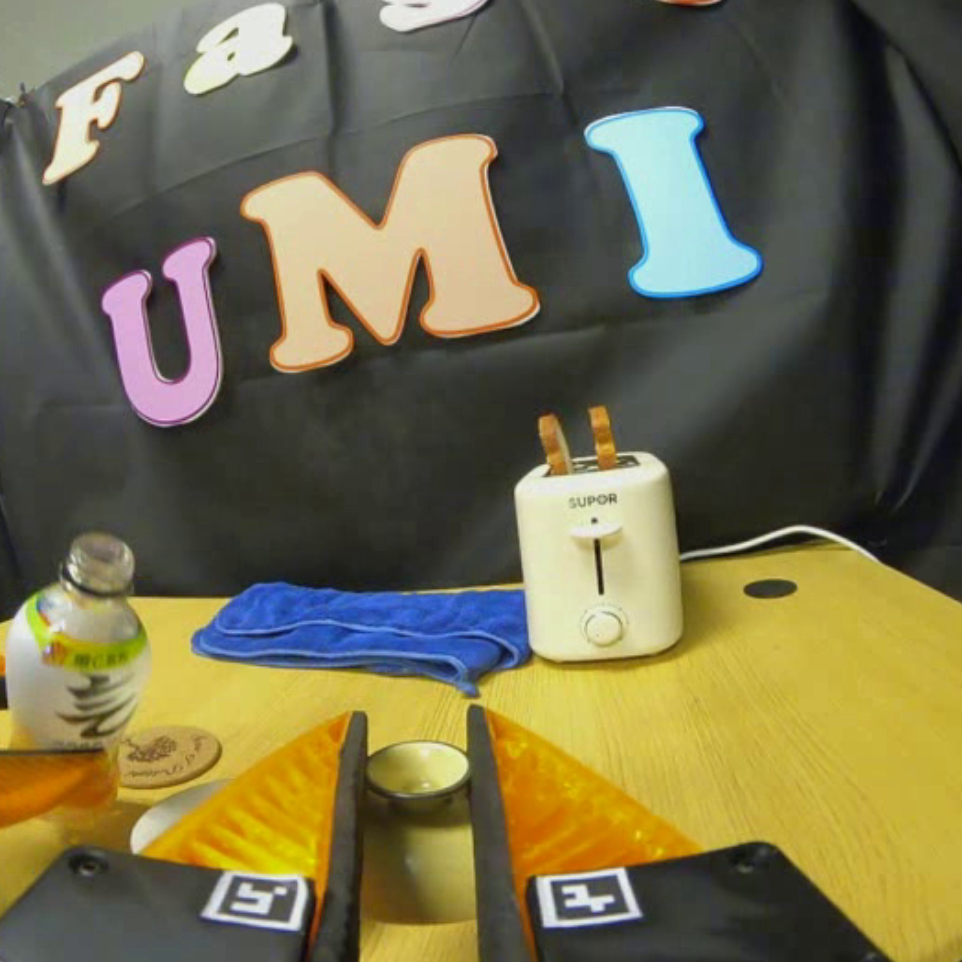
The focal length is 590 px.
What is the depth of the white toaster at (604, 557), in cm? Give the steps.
Physical size ≈ 12.3 cm
Endpoints: (522, 566), (678, 549)
Size in pixels = √((678 - 522)² + (566 - 549)²) = 157 px
Depth = focal length × physical size / size in pixels = 590 × 12.3 / 157 = 46.2 cm
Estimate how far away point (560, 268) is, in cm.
72.3
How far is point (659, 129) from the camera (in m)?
0.644
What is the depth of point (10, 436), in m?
0.990
